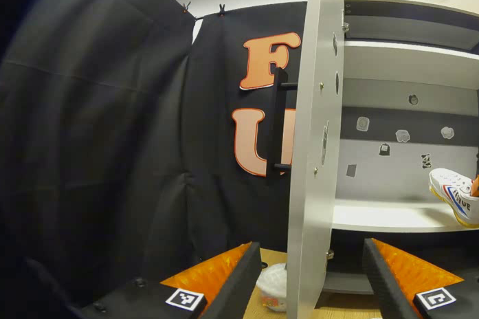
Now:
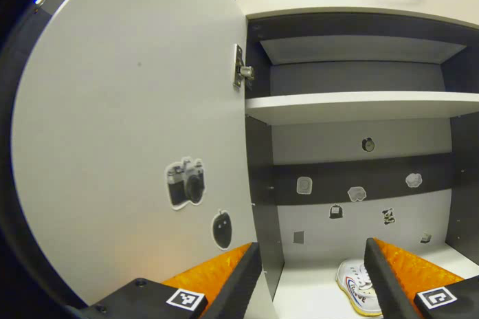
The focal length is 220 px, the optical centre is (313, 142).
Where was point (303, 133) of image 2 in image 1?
[367, 86]
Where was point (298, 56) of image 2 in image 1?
[367, 33]
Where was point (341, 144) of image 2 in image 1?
[393, 96]
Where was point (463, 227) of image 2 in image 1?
out of view
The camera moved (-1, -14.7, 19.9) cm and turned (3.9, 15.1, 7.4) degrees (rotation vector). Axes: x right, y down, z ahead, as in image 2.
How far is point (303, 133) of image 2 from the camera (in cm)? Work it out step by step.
In image 1: (367, 86)
Lens distortion: too large to triangulate
Estimated depth ≈ 53.2 cm
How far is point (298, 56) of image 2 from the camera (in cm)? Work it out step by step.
In image 1: (367, 33)
Lens distortion: too large to triangulate
Estimated depth ≈ 50.5 cm
